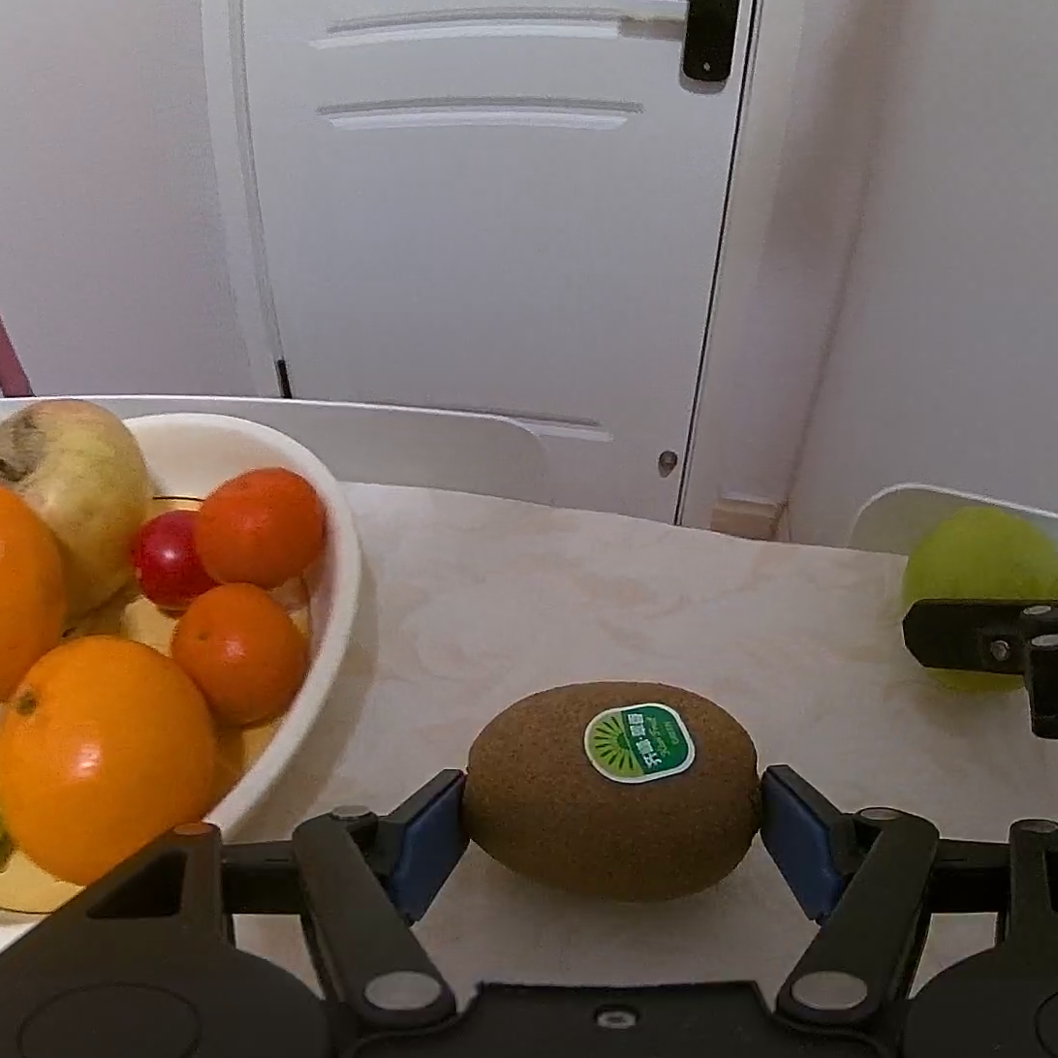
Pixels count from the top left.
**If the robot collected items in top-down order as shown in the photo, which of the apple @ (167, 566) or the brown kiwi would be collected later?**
the brown kiwi

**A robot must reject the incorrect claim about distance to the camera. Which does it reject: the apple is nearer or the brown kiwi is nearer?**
the apple is nearer

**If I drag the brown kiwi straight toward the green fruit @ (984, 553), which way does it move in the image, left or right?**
right

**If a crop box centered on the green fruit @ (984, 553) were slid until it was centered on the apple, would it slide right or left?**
left

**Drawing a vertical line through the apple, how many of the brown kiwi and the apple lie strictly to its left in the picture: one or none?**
none

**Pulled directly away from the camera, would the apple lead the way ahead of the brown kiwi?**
yes

